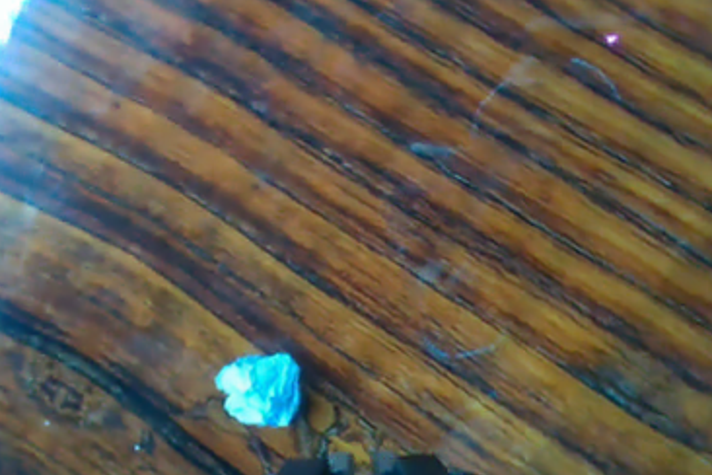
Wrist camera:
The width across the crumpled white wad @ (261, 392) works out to 34 millimetres.
